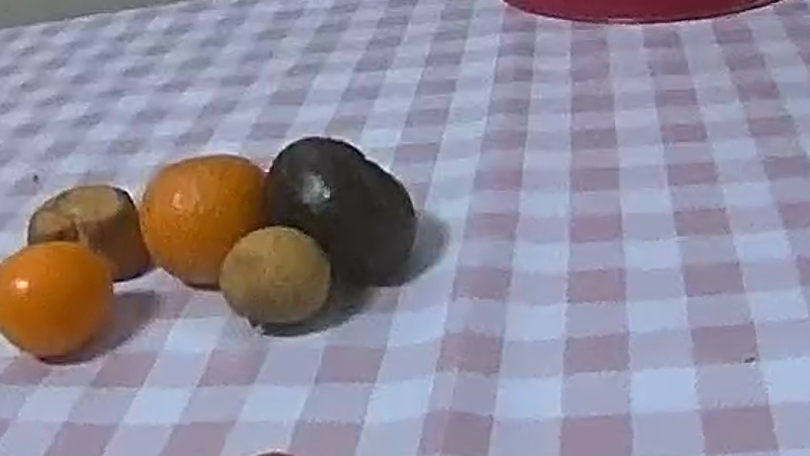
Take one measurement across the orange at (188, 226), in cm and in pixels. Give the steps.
Actual span ~ 3.7 cm
Edge pixels: (158, 265), (242, 158)
Span in the image = sqrt((242 - 158)**2 + (265 - 158)**2) = 136 px
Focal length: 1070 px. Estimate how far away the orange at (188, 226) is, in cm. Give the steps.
Distance from the camera = focal length * actual span / span in the image = 1070 * 3.7 / 136 = 29.1 cm
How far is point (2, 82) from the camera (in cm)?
51.8
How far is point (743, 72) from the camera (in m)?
0.357
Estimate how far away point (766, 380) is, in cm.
21.2
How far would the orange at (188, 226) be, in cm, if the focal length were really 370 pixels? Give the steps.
Distance from the camera = focal length * actual span / span in the image = 370 * 3.7 / 136 = 10.1 cm
